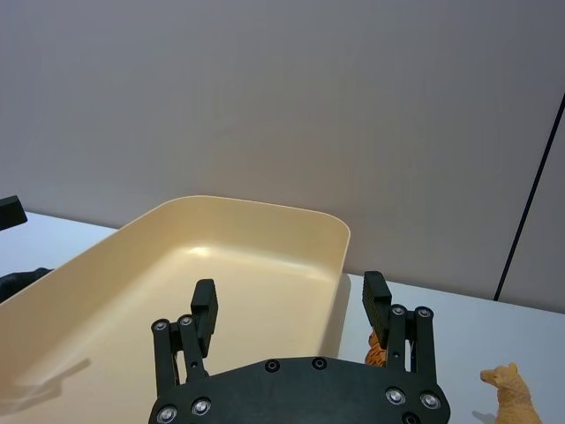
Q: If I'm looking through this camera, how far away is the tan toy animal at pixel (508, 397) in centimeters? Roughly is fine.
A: 24
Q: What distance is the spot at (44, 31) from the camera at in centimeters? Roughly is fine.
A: 44
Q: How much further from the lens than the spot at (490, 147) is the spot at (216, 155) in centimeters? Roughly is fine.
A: 8
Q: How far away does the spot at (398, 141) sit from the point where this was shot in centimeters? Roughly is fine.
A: 38
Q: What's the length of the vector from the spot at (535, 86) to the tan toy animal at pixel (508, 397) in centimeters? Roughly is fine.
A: 28
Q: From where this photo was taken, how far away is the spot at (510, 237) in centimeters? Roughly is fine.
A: 39
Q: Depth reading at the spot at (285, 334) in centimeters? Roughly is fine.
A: 36
